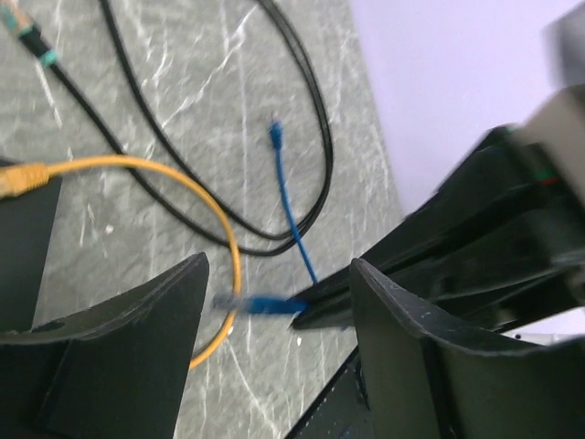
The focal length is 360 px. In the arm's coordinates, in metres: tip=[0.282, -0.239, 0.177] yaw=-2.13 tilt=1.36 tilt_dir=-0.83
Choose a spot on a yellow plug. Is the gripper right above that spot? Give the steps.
Yellow plug: pixel (19, 178)
Going straight down, the gripper lands at: (96, 294)
Error right in the image ~ -0.069 m
Error up in the image ~ 0.048 m
Image right, in the arm's axes = (cos(yaw), sin(yaw)) = (cos(-2.13), sin(-2.13)) = (-0.531, -0.848)
Image up, in the arm's axes = (-sin(yaw), cos(yaw)) = (0.848, -0.531)
Move = error right * image right + error up * image up = -0.069 * (-0.531, -0.848) + 0.048 * (0.848, -0.531) = (0.077, 0.033) m
New position = tip + move = (0.282, -0.239) + (0.077, 0.033) = (0.359, -0.206) m
Distance to move = sqrt(0.077**2 + 0.033**2) = 0.084 m
Lined up (within 0.02 m)? 0.084 >= 0.02, so no
